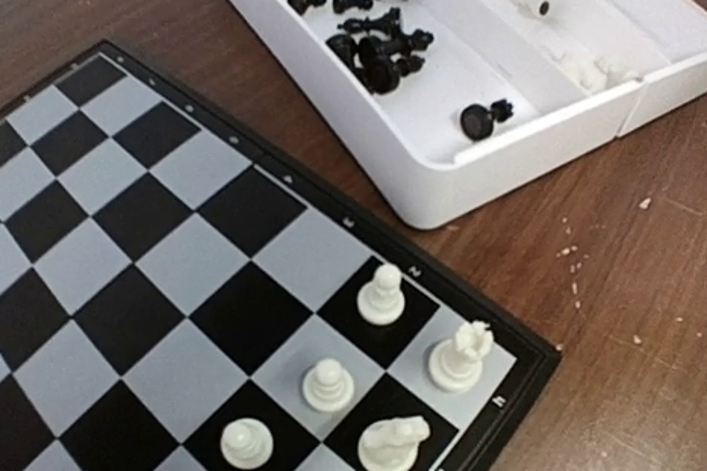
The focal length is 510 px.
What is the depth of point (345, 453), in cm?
14.9
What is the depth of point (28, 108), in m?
0.23
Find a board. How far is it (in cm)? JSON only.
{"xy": [117, 277], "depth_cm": 18.1}
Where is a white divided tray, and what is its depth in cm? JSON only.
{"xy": [621, 50], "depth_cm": 25.9}
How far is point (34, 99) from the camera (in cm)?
23.5
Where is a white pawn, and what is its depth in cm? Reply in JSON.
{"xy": [379, 297], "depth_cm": 16.6}
